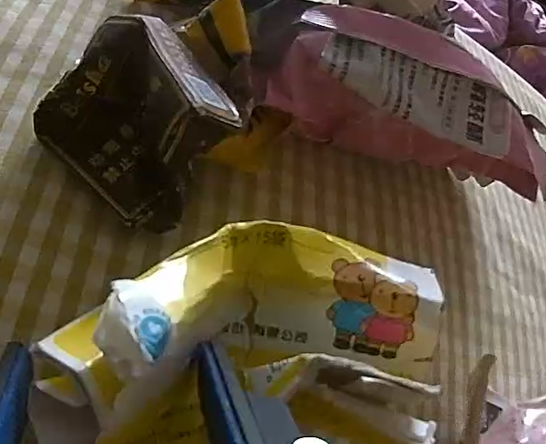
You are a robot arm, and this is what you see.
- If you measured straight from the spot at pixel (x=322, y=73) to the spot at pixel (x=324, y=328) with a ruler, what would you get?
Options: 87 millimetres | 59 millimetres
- 87 millimetres
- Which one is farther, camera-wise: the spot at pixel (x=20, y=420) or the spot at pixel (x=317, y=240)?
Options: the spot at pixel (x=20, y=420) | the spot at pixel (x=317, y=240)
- the spot at pixel (x=317, y=240)
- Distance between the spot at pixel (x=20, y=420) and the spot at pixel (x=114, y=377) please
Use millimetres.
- 22 millimetres
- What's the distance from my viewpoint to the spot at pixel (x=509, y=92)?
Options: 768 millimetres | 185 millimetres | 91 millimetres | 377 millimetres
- 377 millimetres
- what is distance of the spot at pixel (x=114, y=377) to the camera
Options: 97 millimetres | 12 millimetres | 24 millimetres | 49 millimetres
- 97 millimetres
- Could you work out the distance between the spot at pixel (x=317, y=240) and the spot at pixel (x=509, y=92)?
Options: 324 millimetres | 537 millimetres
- 324 millimetres
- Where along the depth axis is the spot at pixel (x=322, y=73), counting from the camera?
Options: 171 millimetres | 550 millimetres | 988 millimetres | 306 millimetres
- 171 millimetres
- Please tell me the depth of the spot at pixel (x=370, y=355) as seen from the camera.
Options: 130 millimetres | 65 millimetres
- 130 millimetres
